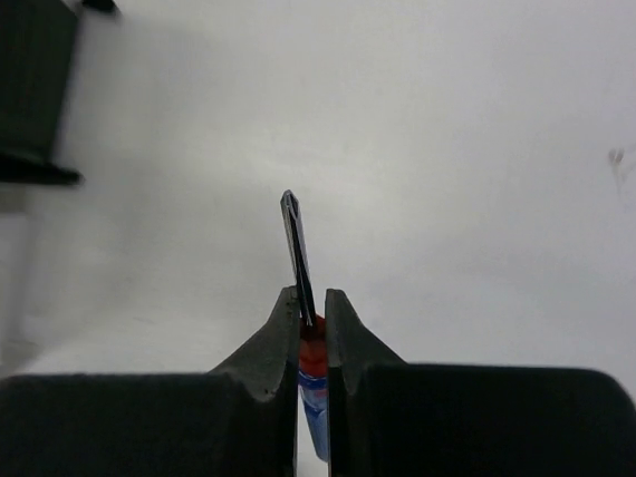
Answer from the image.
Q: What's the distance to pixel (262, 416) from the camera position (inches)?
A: 1.9
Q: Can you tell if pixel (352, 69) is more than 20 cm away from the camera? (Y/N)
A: Y
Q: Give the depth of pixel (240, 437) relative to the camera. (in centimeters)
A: 4.2
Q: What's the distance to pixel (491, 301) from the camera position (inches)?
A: 11.9
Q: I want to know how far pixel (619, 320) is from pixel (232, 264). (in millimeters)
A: 281
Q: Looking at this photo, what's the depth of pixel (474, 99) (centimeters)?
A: 28.4
